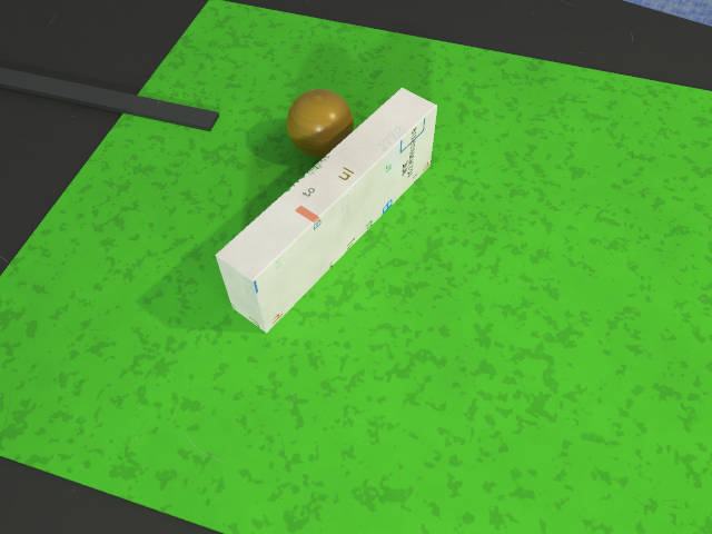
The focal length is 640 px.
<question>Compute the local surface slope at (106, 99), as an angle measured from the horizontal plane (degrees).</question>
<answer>2°</answer>
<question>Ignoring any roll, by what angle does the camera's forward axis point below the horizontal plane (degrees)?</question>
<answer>55°</answer>
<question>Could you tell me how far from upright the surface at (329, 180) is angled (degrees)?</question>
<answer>90°</answer>
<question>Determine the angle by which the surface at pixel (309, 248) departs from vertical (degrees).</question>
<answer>0°</answer>
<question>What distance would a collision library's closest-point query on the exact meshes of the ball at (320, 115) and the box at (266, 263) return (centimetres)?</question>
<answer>1.9 cm</answer>
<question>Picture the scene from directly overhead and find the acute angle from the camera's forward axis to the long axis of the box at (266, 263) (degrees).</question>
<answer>39°</answer>
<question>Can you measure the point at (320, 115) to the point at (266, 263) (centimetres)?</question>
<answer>12.1 cm</answer>
